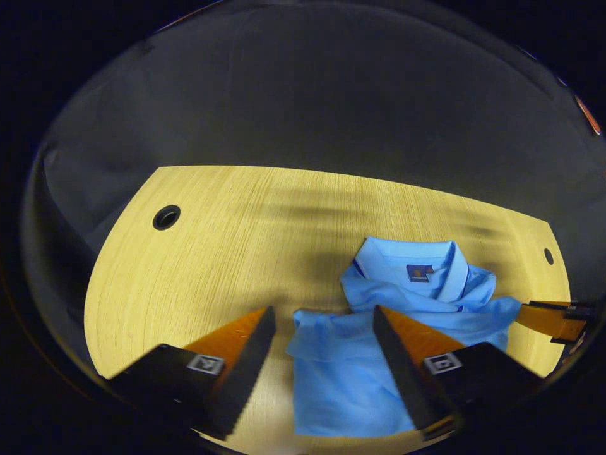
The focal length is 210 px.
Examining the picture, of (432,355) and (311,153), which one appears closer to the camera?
(432,355)

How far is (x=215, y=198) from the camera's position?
323mm

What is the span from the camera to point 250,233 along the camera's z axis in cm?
27.9

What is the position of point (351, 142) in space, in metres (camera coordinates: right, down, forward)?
(0.072, -0.151, 0.283)

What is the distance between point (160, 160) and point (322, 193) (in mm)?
372

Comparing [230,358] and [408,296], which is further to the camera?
[408,296]

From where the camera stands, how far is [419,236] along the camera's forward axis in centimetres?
26.7

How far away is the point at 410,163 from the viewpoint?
0.295 meters

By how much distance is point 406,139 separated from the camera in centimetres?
25.5

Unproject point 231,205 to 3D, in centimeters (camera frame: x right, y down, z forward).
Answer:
(-11.6, -4.0, 31.2)

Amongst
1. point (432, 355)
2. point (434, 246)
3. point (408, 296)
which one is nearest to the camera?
point (432, 355)

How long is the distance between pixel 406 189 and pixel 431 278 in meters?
0.191

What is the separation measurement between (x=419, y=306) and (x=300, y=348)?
14.6 centimetres

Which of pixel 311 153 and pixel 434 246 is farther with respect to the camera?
pixel 311 153

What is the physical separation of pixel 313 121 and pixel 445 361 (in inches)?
12.75

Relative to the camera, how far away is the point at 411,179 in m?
0.324

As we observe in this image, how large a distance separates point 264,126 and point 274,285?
261 millimetres

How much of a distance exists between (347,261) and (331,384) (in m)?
0.170

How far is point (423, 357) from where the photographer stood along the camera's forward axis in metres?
0.066

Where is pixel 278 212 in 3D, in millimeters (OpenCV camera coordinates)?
(-38, -25, 301)

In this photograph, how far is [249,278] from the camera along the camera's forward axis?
0.237m

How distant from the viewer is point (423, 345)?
0.077 meters

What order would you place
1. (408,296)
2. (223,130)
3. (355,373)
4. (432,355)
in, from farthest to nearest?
(223,130)
(408,296)
(355,373)
(432,355)
